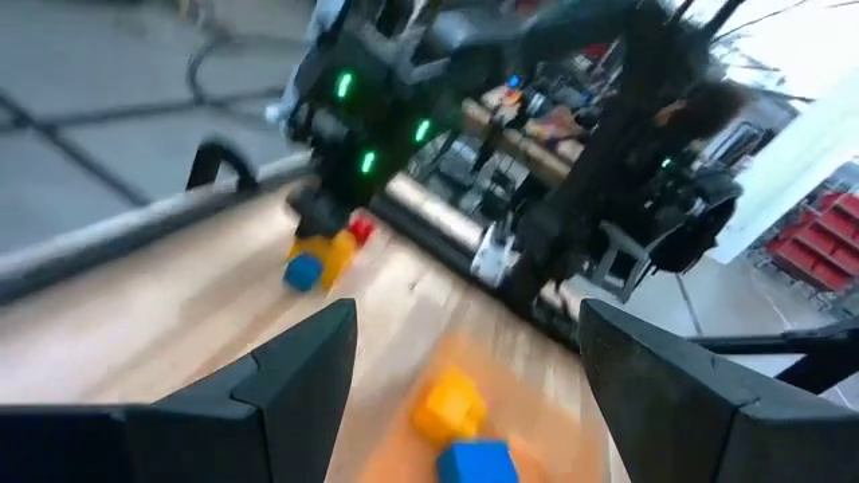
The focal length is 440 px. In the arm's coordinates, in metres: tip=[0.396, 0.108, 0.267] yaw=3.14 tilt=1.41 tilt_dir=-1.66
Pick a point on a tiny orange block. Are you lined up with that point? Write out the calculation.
Tiny orange block: at (448, 415)
Going straight down, the gripper lands: below the image
Error right in the image ≈ 0.128 m
Error up in the image ≈ 0.182 m
Image right, in the arm's axes = (cos(yaw), sin(yaw)) = (cos(3.14), sin(3.14)) = (-1.000, 0.002)
Image up, in the arm's axes = (-sin(yaw), cos(yaw)) = (-0.002, -1.000)
Move = error right · image right + error up · image up = 0.128 · (-1.000, 0.002) + 0.182 · (-0.002, -1.000) = (-0.128, -0.182) m
Target = tip + move = (0.396, 0.108) + (-0.128, -0.182) = (0.268, -0.074) m
Distance to move = √((-0.128)² + (-0.182)²) = 0.223 m
Lined up (within 0.02 m)? 0.223 ≥ 0.02, so no
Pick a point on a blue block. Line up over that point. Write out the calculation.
Blue block: at (475, 462)
Going straight down, the gripper lands: below the image
Error right in the image ≈ 0.151 m
Error up in the image ≈ 0.140 m
Image right, in the arm's axes = (cos(yaw), sin(yaw)) = (cos(3.14), sin(3.14)) = (-1.000, 0.002)
Image up, in the arm's axes = (-sin(yaw), cos(yaw)) = (-0.002, -1.000)
Move = error right · image right + error up · image up = 0.151 · (-1.000, 0.002) + 0.140 · (-0.002, -1.000) = (-0.151, -0.140) m
Target = tip + move = (0.396, 0.108) + (-0.151, -0.140) = (0.245, -0.032) m
Distance to move = √((-0.151)² + (-0.140)²) = 0.206 m
Already lined up (within 0.02 m)? 0.206 ≥ 0.02, so no
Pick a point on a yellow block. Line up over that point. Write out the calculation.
Yellow block: at (332, 250)
Going straight down, the gripper lands: below the image
Error right in the image ≈ -0.027 m
Error up in the image ≈ 0.329 m
Image right, in the arm's axes = (cos(yaw), sin(yaw)) = (cos(3.14), sin(3.14)) = (-1.000, 0.002)
Image up, in the arm's axes = (-sin(yaw), cos(yaw)) = (-0.002, -1.000)
Move = error right · image right + error up · image up = -0.027 · (-1.000, 0.002) + 0.329 · (-0.002, -1.000) = (0.026, -0.329) m
Target = tip + move = (0.396, 0.108) + (0.026, -0.329) = (0.422, -0.221) m
Distance to move = √(0.026² + (-0.329)²) = 0.330 m
Already lined up (within 0.02 m)? 0.330 ≥ 0.02, so no
